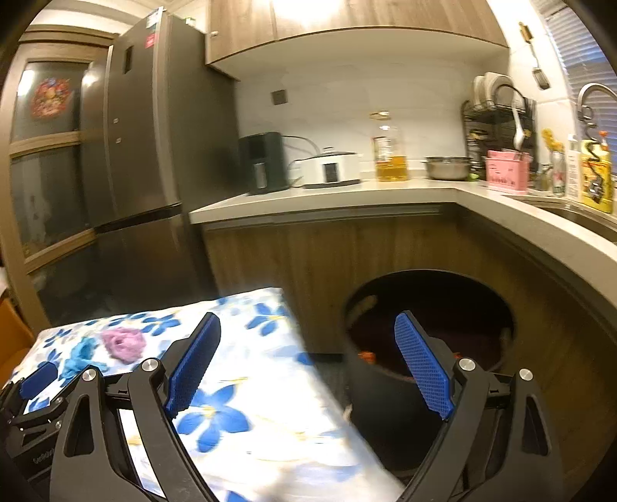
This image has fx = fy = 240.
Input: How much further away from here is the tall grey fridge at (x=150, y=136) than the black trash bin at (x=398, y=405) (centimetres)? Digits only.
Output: 48.0
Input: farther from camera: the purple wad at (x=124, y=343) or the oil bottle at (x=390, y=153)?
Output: oil bottle
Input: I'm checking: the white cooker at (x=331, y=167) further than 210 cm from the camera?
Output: Nope.
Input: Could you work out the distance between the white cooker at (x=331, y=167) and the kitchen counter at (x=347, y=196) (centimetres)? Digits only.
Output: 26.7
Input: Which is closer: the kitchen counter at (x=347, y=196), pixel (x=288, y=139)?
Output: kitchen counter at (x=347, y=196)
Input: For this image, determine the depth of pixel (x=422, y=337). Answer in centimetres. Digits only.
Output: 8.9
